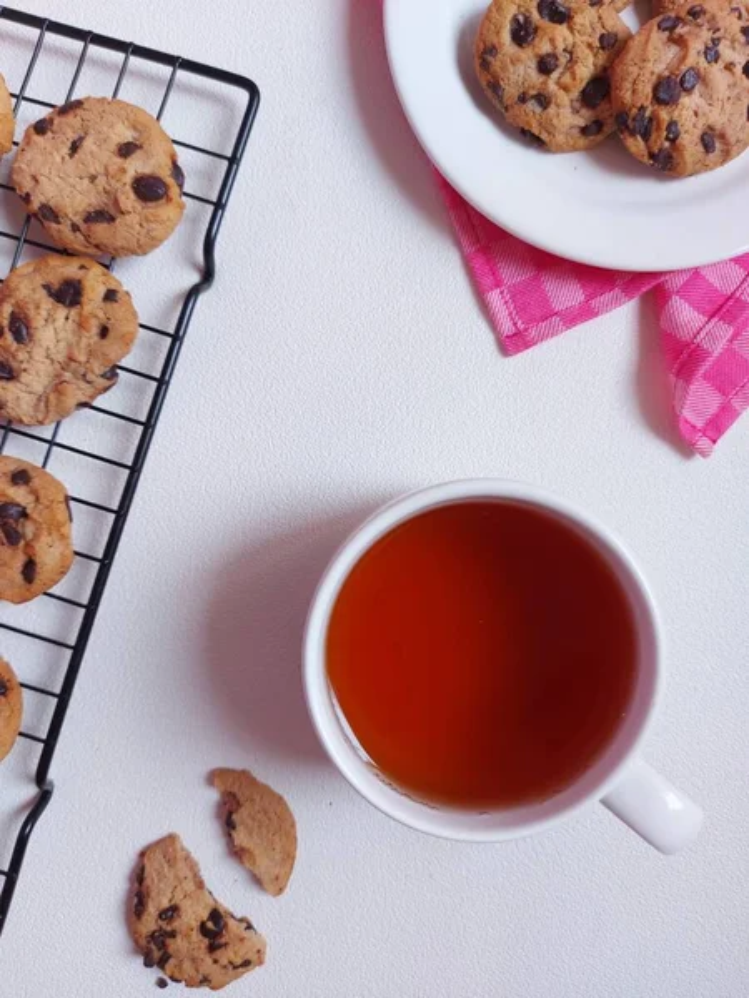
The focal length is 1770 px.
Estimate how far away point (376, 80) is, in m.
0.498
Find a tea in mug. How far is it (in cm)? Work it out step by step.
Pixel: (483, 654)
Endpoints: (440, 800), (526, 504)
Size in the image = √((526 - 440)² + (800 - 504)²) = 308 px
Actual size ≈ 8.1 cm
Distance = focal length × actual size / size in the image = 1770 × 8.1 / 308 = 46.5 cm
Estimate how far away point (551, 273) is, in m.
0.497
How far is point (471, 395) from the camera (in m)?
0.503
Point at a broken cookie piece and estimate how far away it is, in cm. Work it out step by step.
Pixel: (188, 922)
Endpoints: (140, 857), (232, 980)
Size in the image = √((232 - 140)² + (980 - 857)²) = 154 px
Actual size ≈ 4.4 cm
Distance = focal length × actual size / size in the image = 1770 × 4.4 / 154 = 50.6 cm
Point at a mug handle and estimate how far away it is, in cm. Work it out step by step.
Pixel: (654, 809)
Endpoints: (620, 780), (693, 840)
Size in the image = √((693 - 620)² + (840 - 780)²) = 94 px
Actual size ≈ 2.4 cm
Distance = focal length × actual size / size in the image = 1770 × 2.4 / 94 = 45.2 cm
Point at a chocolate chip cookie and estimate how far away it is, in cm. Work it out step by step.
Pixel: (100, 178)
Endpoints: (25, 133), (177, 223)
Size in the image = √((177 - 25)² + (223 - 133)²) = 177 px
Actual size ≈ 4.7 cm
Distance = focal length × actual size / size in the image = 1770 × 4.7 / 177 = 47.0 cm
